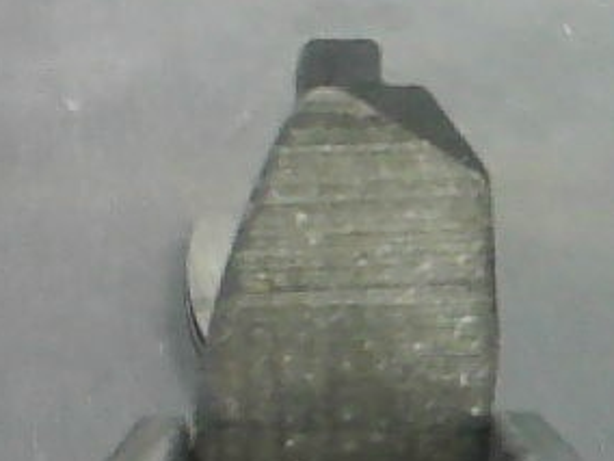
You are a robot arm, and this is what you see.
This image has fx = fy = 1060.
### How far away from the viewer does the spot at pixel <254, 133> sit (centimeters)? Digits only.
52.8

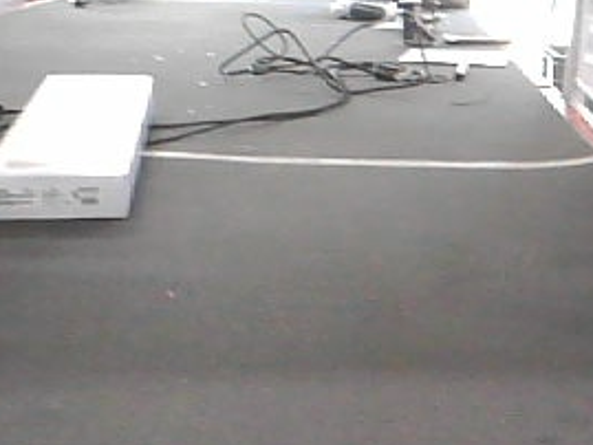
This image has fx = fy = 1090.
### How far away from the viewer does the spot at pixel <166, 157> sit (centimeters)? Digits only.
135.3

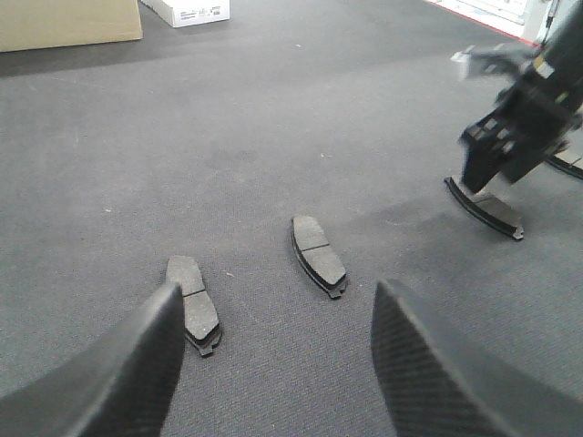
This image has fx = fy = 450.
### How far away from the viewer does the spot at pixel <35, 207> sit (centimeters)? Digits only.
51.2

